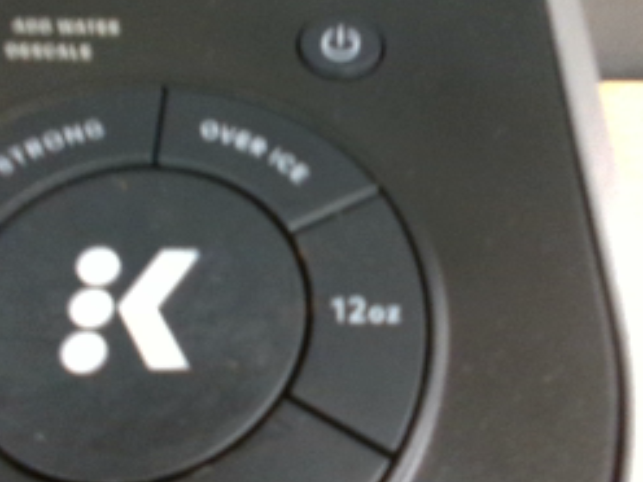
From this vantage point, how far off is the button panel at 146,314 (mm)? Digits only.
88
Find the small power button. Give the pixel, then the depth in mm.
343,45, 111 mm
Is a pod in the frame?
no
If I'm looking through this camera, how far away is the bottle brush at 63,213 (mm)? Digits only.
no bottle brush in this image
